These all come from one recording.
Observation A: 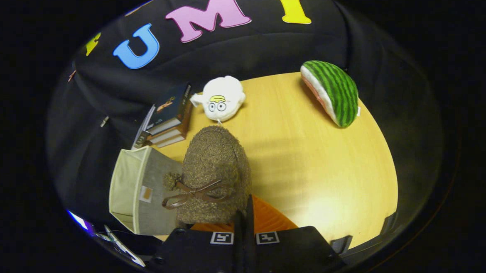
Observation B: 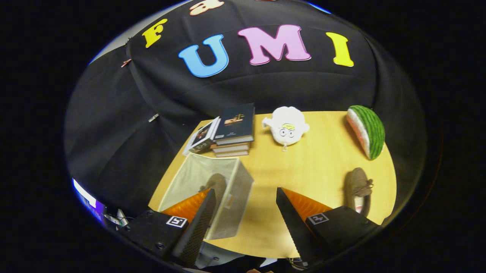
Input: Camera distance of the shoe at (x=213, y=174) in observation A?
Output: 119 mm
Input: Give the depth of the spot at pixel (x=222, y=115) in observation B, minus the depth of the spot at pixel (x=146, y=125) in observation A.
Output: 178 mm
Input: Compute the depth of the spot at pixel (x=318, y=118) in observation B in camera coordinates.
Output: 586 mm
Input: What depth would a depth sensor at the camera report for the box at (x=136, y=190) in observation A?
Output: 203 mm
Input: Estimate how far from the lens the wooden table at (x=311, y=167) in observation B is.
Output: 405 mm
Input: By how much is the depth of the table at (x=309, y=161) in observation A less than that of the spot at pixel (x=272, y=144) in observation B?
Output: 235 mm
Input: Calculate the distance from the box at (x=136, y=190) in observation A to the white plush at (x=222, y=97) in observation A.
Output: 391 mm
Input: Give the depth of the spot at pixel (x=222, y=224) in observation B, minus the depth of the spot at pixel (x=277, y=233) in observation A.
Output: 164 mm
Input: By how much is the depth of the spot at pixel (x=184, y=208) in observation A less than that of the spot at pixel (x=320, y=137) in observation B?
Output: 389 mm
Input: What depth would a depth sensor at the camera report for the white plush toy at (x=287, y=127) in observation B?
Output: 466 mm
